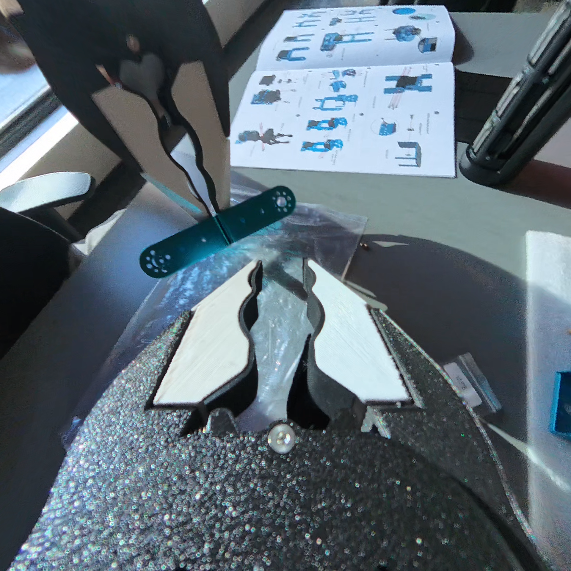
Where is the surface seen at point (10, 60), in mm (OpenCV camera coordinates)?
(-252, -206, 220)

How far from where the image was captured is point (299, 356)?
8.15 inches

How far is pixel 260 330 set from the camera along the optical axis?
221 millimetres

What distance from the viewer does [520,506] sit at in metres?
0.151

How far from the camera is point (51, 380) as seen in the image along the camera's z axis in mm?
227

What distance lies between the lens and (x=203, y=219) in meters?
0.183

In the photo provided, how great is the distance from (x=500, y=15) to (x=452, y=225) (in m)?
0.409

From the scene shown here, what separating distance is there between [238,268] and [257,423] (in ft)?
0.469

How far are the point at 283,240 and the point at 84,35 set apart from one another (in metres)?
0.185

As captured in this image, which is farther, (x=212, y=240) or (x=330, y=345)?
(x=212, y=240)

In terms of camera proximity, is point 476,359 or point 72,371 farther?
point 72,371

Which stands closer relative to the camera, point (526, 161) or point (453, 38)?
point (526, 161)

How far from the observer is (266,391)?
199 millimetres

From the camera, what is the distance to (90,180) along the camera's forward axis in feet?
1.731

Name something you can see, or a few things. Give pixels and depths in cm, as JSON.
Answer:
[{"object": "black ribbed cylinder", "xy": [522, 102], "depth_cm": 19.0}, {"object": "open instruction booklet", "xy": [349, 102], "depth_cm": 32.7}, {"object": "brackets", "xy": [216, 230], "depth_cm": 18.4}]

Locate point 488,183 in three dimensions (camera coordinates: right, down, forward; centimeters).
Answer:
(20.9, -10.4, 24.6)

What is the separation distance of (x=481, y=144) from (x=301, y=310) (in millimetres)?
238

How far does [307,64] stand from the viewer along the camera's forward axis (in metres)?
0.373
